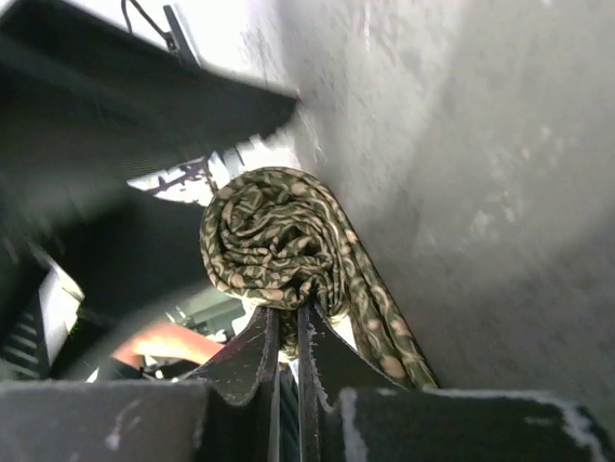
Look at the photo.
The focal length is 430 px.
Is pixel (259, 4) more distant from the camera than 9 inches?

no

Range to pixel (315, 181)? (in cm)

12.8 centimetres.

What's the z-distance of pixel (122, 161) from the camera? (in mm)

I'd say 104 millimetres.

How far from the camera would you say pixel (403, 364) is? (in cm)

About 10.1 centimetres from the camera.

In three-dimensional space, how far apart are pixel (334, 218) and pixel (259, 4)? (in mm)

Estimated: 68 millimetres.

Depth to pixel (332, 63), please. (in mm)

Depth: 90 millimetres.

